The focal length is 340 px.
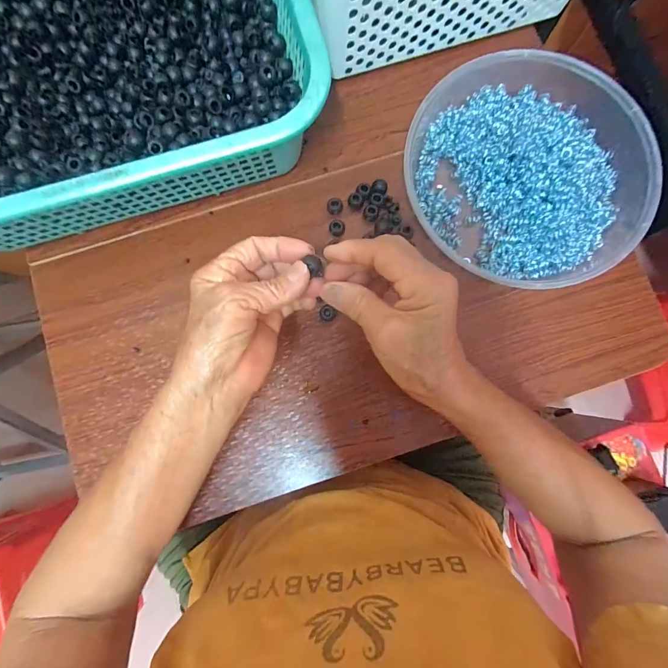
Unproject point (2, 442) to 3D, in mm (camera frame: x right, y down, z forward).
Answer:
(-760, 247, 792)

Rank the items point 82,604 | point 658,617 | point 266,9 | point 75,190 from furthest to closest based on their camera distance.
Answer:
point 266,9 → point 75,190 → point 82,604 → point 658,617

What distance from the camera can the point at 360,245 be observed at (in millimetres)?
217

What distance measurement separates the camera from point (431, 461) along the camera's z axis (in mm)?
478

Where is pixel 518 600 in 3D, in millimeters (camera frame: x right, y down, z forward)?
(119, 172, 219)

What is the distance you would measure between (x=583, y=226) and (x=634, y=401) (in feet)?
2.478

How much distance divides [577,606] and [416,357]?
0.748 feet

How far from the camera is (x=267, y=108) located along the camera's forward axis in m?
0.292

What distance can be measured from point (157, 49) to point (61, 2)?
3.52 inches

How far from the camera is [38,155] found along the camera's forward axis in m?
0.289

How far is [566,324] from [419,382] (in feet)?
0.700

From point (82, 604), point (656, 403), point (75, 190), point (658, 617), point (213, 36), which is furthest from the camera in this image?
point (656, 403)

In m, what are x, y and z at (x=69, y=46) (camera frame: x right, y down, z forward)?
(-0.254, -0.277, 0.333)

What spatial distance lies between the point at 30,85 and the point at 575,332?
0.565 metres

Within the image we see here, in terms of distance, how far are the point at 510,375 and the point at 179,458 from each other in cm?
28.9

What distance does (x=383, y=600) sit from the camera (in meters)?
0.213

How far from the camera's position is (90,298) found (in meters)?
0.337

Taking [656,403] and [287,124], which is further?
[656,403]

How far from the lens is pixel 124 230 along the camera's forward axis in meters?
0.342

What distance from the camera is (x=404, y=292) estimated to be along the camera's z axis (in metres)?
0.200

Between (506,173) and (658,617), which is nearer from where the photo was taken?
(658,617)

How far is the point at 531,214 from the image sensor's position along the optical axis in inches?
12.37

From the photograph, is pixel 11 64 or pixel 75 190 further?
pixel 11 64
